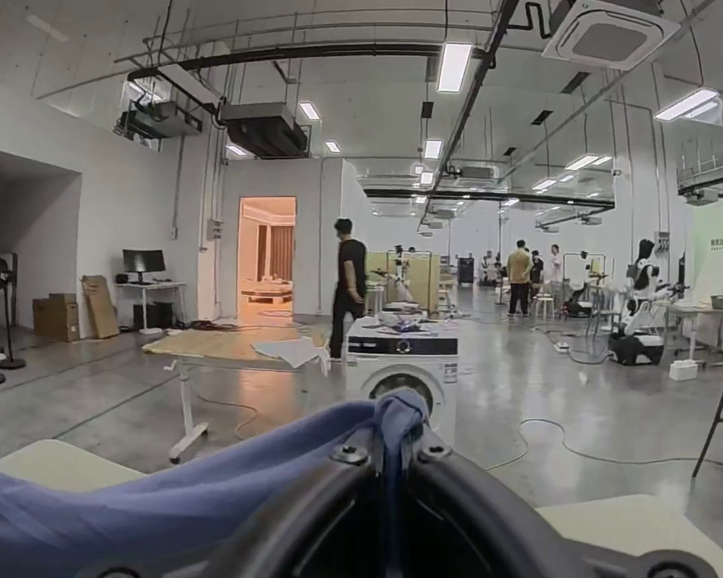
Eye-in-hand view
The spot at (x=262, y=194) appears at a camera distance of 700 cm.
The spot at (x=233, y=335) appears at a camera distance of 248 cm.
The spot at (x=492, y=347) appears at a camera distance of 536 cm.
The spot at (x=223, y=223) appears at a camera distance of 702 cm.
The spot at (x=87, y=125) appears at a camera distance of 437 cm.
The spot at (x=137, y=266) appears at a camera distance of 538 cm.
